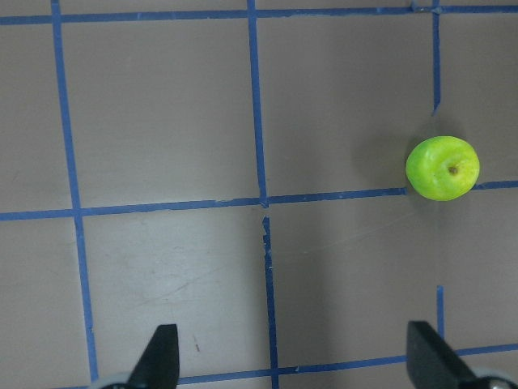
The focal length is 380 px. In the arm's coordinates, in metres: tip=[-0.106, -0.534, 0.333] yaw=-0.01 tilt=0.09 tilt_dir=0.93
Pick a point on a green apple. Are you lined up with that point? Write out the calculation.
Green apple: at (443, 165)
Going straight down, the gripper lands at: (259, 229)
Offset right in the picture ≈ 0.216 m
Offset up in the picture ≈ 0.077 m
Picture right, in the arm's axes = (cos(yaw), sin(yaw)) = (cos(-0.01), sin(-0.01)) = (1.000, -0.010)
Picture up, in the arm's axes = (-sin(yaw), cos(yaw)) = (0.010, 1.000)
Move = offset right × picture right + offset up × picture up = 0.216 × (1.000, -0.010) + 0.077 × (0.010, 1.000) = (0.217, 0.075) m
Target = tip + move = (-0.106, -0.534) + (0.217, 0.075) = (0.111, -0.459) m
Distance to move = √(0.217² + 0.075²) = 0.230 m
Lined up (within 0.02 m)? 0.230 ≥ 0.02, so no
